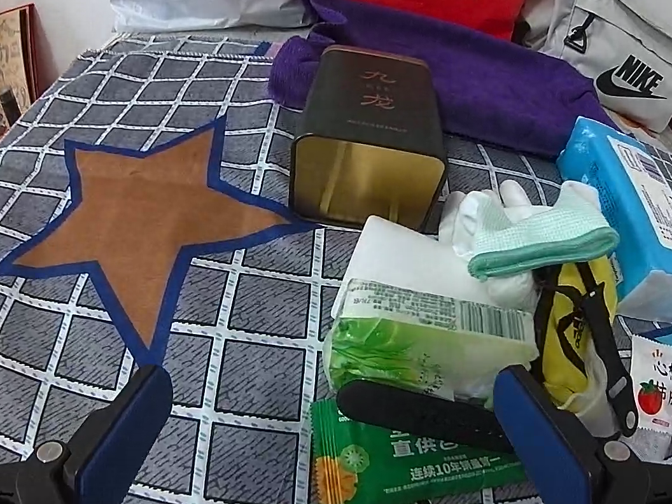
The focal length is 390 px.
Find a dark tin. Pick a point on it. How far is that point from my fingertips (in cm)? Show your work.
Where the fingertips would meet: pixel (333, 358), depth: about 13.1 cm
Dark tin: pixel (373, 140), depth: about 18.3 cm
Forward = object depth - fingertip depth = 18.3 - 13.1 = 5.2 cm
Right of the fingertips: about 1.9 cm
Down from the fingertips: about -9.1 cm
Total distance = sqrt(forward^2 + right^2 + down^2) = sqrt(5.2^2 + 1.9^2 + (-9.1)^2) = 10.7 cm
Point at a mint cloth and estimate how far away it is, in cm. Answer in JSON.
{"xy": [538, 235], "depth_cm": 15.2}
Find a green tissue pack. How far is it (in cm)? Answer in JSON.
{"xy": [424, 324], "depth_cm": 12.9}
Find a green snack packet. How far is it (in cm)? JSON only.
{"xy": [405, 464], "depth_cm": 14.5}
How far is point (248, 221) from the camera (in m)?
0.220
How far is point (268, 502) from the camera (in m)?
0.135
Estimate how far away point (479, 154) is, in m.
0.293
